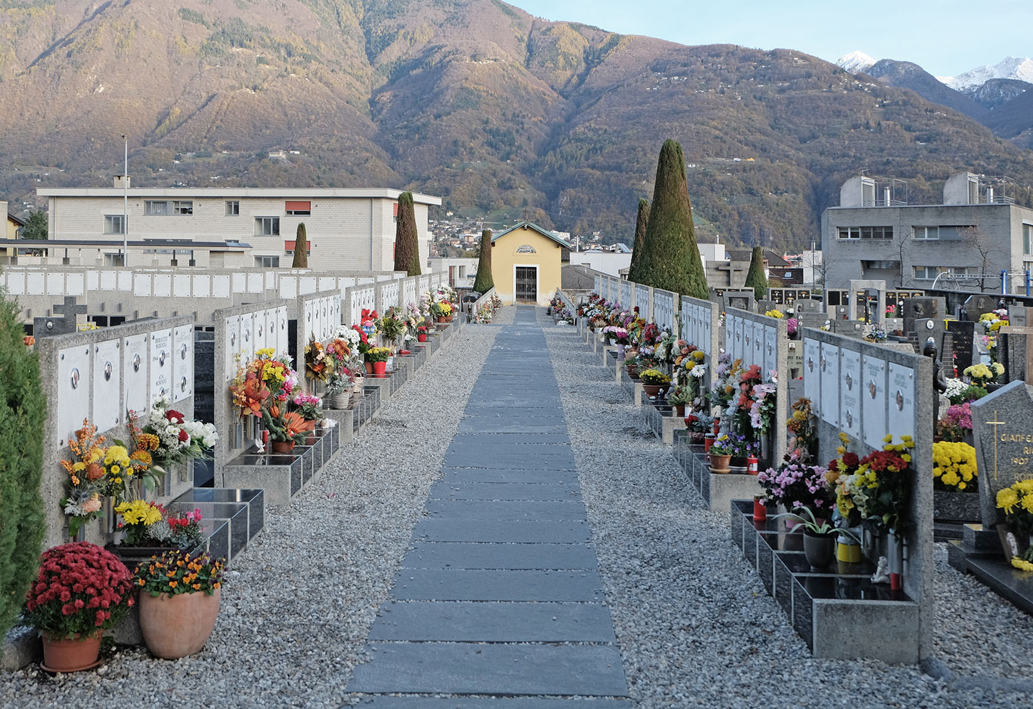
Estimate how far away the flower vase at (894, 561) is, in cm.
535.9
